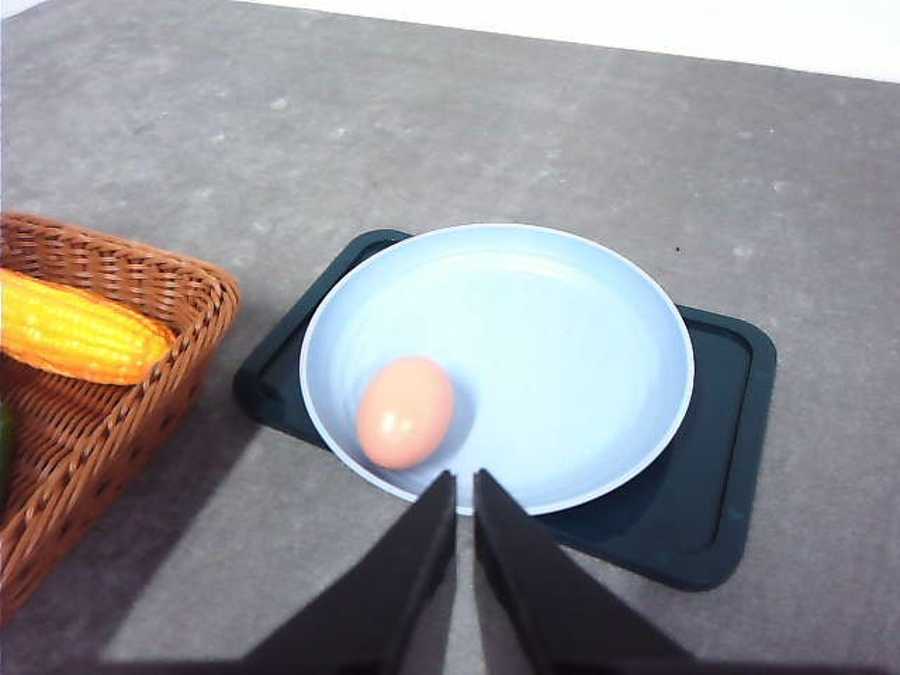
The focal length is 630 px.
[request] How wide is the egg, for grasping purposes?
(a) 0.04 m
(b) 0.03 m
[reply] a
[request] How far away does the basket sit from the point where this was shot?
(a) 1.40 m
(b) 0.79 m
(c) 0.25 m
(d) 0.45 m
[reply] c
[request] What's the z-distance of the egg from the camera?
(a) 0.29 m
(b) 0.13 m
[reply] a
